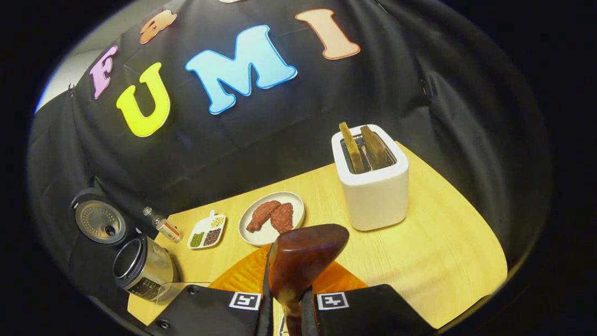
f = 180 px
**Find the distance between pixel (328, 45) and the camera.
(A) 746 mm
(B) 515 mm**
B

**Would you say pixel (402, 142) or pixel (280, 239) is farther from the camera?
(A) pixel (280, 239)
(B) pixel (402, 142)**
B

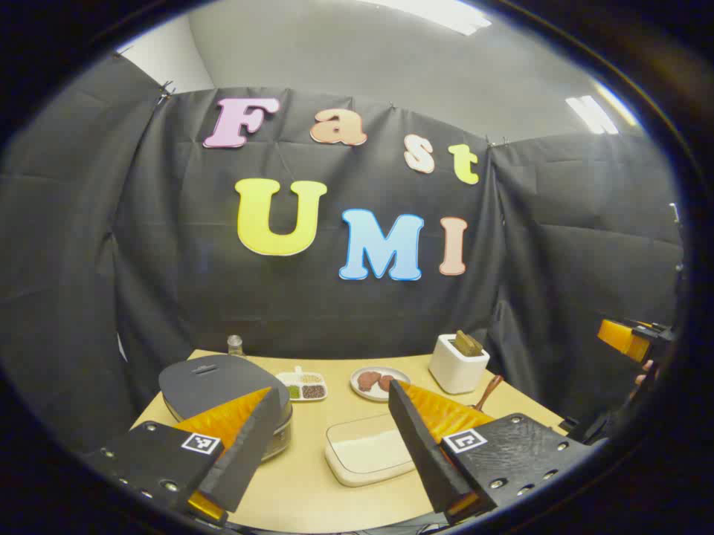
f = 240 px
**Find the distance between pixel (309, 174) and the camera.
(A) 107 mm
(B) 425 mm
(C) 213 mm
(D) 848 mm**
D

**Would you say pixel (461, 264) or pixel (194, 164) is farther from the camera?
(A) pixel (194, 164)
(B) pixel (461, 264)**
B

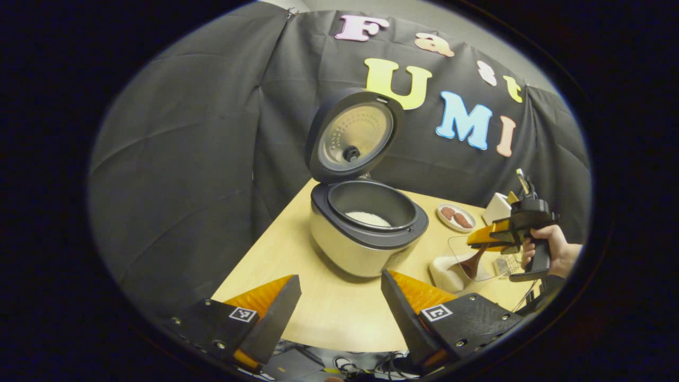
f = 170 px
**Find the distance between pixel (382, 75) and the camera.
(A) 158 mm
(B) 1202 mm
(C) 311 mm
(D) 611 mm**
D

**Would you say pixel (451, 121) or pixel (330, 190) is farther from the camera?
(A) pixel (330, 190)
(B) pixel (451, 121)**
B

